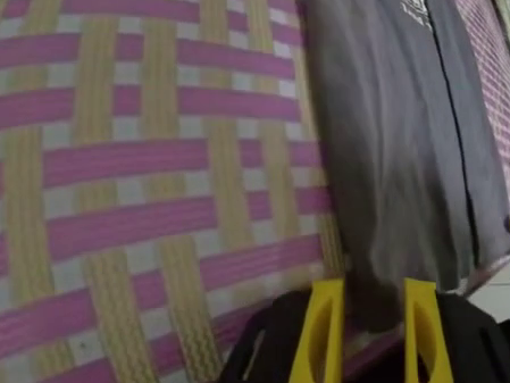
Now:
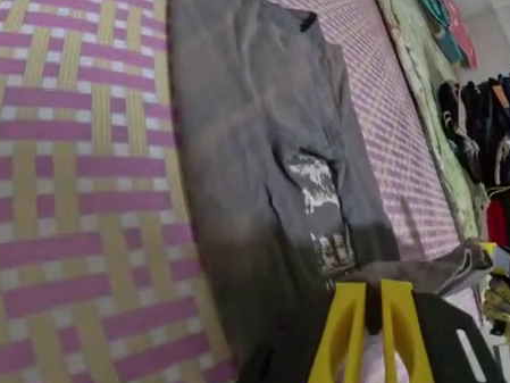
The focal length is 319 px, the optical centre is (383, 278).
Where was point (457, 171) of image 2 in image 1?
out of view
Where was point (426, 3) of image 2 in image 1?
out of view
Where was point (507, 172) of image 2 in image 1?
out of view
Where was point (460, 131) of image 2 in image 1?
out of view
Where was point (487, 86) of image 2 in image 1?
out of view
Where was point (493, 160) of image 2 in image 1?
out of view
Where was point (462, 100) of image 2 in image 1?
out of view
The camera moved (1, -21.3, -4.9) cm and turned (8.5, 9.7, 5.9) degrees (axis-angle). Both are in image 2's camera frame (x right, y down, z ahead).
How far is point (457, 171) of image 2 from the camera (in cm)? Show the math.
In image 1: out of view, so can't triangulate
Depth ≈ 102.2 cm
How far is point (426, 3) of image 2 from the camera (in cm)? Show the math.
In image 1: out of view, so can't triangulate
Depth ≈ 144.1 cm
